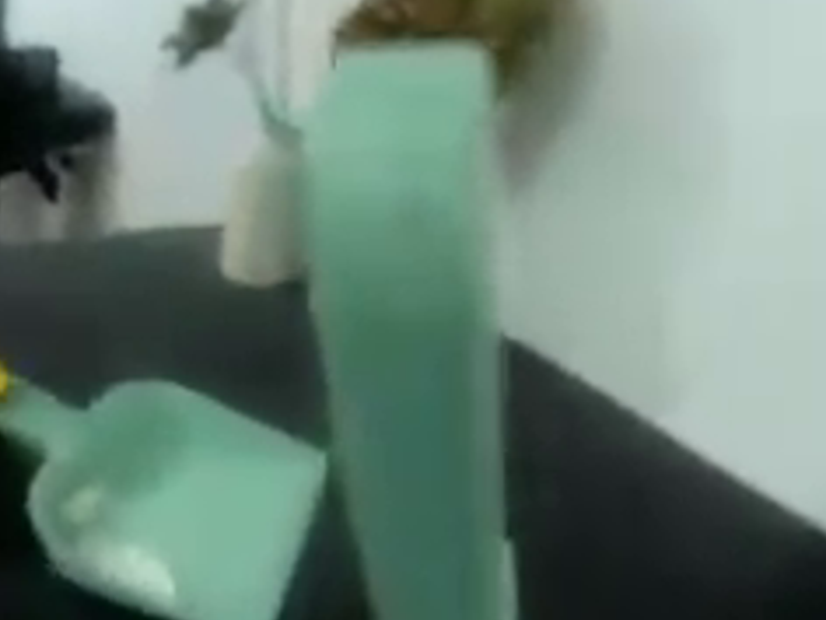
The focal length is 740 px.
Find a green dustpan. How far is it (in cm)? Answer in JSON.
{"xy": [173, 499], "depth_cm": 33.7}
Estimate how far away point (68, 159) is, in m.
1.301
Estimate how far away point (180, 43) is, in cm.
52.0
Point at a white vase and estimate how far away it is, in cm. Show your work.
Position in the image: (264, 253)
Edges: (262, 148), (262, 285)
Size in the image = 285 − 148 = 137 px
Real size ≈ 11.7 cm
Depth = focal length × real size ÷ size in the image = 740 × 11.7 ÷ 137 = 63.2 cm
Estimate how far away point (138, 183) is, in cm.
115.1
